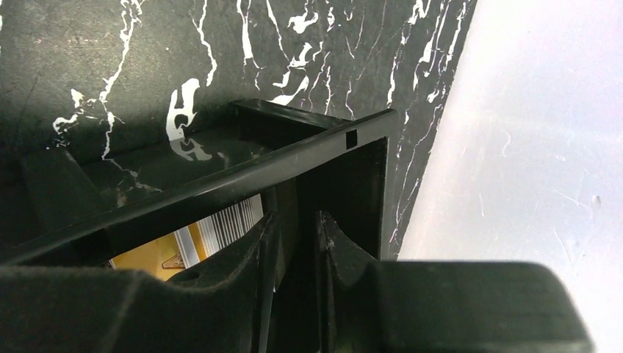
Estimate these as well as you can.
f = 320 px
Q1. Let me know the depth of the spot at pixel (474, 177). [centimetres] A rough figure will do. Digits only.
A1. 37

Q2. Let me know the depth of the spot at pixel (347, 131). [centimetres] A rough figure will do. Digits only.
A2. 12

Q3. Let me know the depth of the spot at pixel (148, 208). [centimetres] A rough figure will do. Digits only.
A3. 8

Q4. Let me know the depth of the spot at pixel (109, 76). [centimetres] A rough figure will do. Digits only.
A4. 13

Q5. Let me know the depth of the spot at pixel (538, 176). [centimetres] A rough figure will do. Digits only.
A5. 33

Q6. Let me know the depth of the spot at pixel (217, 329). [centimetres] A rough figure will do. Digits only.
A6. 6

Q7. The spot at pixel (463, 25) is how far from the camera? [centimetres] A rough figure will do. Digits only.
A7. 33

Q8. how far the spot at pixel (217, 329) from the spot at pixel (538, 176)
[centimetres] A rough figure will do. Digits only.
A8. 37

